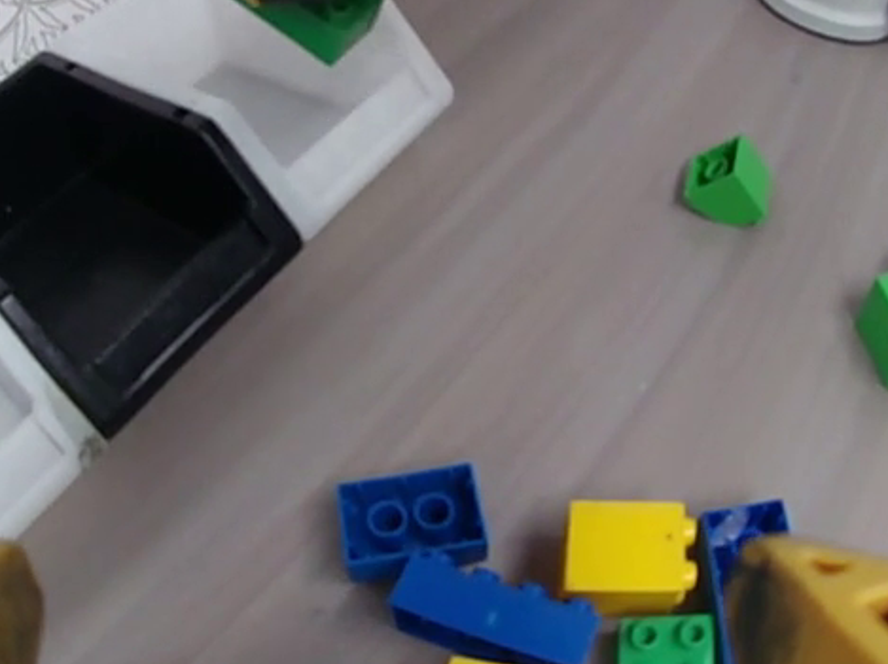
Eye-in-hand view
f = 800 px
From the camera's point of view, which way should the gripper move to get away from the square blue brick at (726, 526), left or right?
left
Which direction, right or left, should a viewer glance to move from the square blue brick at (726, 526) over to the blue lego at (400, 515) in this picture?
left
